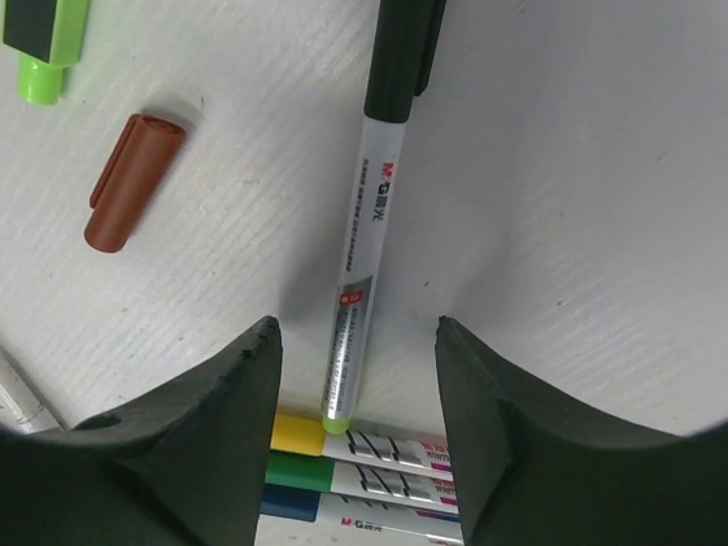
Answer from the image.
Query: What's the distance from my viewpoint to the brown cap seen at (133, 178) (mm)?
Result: 128 millimeters
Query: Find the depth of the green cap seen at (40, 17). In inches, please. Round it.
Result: 4 inches
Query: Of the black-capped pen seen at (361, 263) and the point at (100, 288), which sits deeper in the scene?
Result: the point at (100, 288)
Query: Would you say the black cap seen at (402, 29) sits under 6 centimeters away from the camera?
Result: no
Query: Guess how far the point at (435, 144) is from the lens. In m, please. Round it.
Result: 0.13 meters
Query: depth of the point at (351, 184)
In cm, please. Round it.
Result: 13 centimeters
